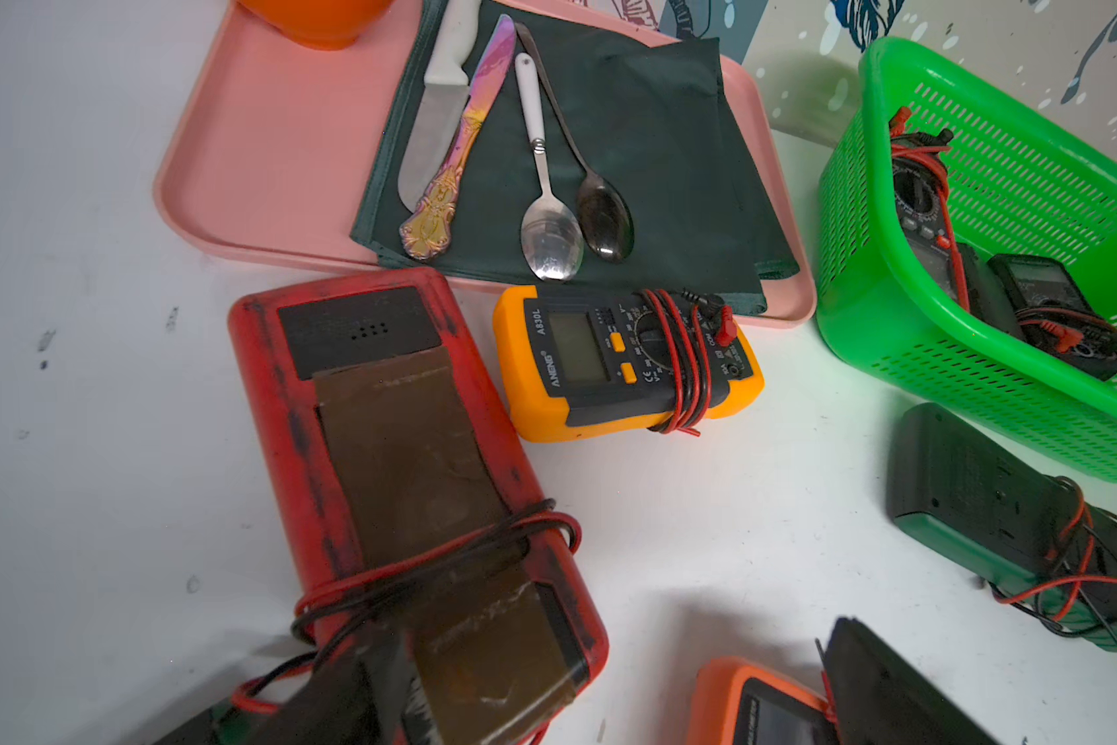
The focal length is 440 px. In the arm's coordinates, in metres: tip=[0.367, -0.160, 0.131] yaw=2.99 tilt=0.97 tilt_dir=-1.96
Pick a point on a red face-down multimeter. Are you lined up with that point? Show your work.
Red face-down multimeter: at (405, 481)
Going straight down, the gripper lands at: (548, 633)
Gap right in the image ≈ -0.057 m
Gap up in the image ≈ 0.048 m
Image right, in the arm's axes = (cos(yaw), sin(yaw)) = (cos(2.99), sin(2.99)) = (-0.989, 0.151)
Image up, in the arm's axes = (-sin(yaw), cos(yaw)) = (-0.151, -0.989)
Move = gap right × image right + gap up × image up = -0.057 × (-0.989, 0.151) + 0.048 × (-0.151, -0.989) = (0.049, -0.056) m
Target = tip + move = (0.367, -0.160) + (0.049, -0.056) = (0.416, -0.216) m
Length of the move = √(0.049² + (-0.056)²) = 0.074 m
Lined up (within 0.02 m)? 0.074 ≥ 0.02, so no
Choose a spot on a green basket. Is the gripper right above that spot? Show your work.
Green basket: at (1021, 419)
Going straight down, the gripper lands at: (548, 633)
Gap right in the image ≈ 0.327 m
Gap up in the image ≈ 0.123 m
Image right, in the arm's axes = (cos(yaw), sin(yaw)) = (cos(2.99), sin(2.99)) = (-0.989, 0.151)
Image up, in the arm's axes = (-sin(yaw), cos(yaw)) = (-0.151, -0.989)
Move = gap right × image right + gap up × image up = 0.327 × (-0.989, 0.151) + 0.123 × (-0.151, -0.989) = (-0.342, -0.072) m
Target = tip + move = (0.367, -0.160) + (-0.342, -0.072) = (0.025, -0.232) m
Length of the move = √((-0.342)² + (-0.072)²) = 0.349 m
Lined up (within 0.02 m)? 0.349 ≥ 0.02, so no
